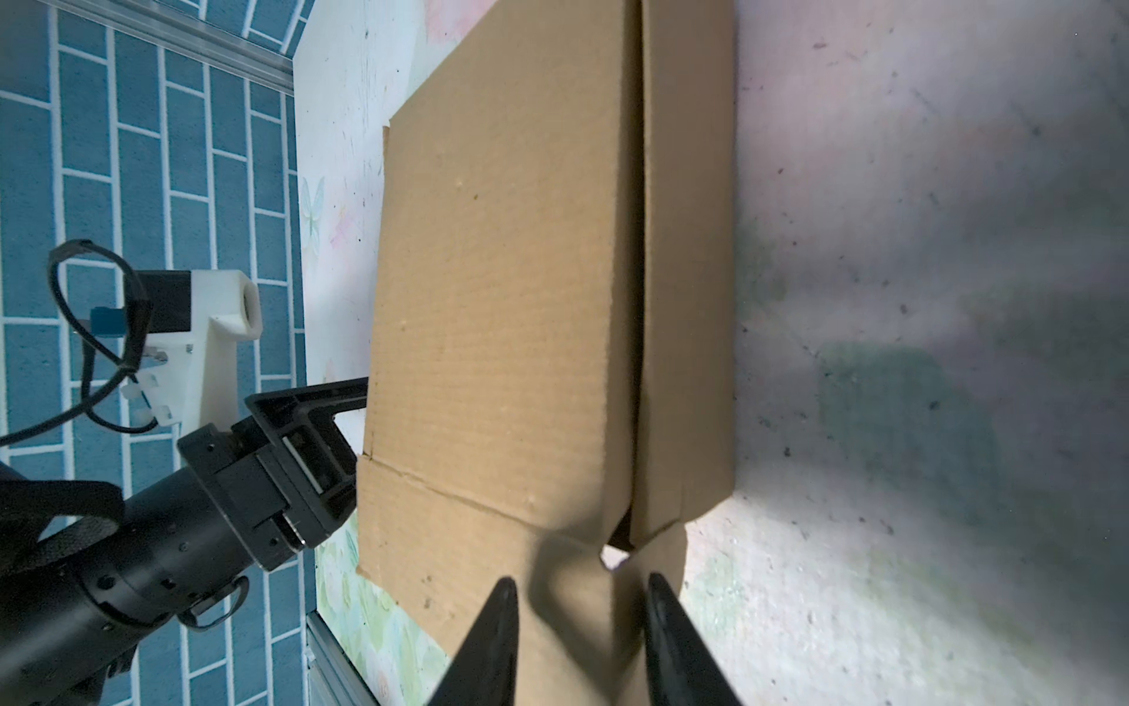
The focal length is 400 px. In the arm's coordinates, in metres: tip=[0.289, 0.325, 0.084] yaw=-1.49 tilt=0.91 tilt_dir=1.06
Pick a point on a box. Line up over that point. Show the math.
Box: at (550, 418)
Going straight down, the gripper lands at: (570, 598)
Error right in the image ≈ -0.004 m
Error up in the image ≈ 0.039 m
Image right, in the arm's axes = (cos(yaw), sin(yaw)) = (cos(-1.49), sin(-1.49)) = (0.081, -0.997)
Image up, in the arm's axes = (-sin(yaw), cos(yaw)) = (0.997, 0.081)
Move = error right * image right + error up * image up = -0.004 * (0.081, -0.997) + 0.039 * (0.997, 0.081) = (0.039, 0.007) m
New position = tip + move = (0.289, 0.325) + (0.039, 0.007) = (0.328, 0.332) m
Distance to move = sqrt(0.039^2 + 0.007^2) = 0.040 m
Already lined up (within 0.02 m)? 0.040 >= 0.02, so no
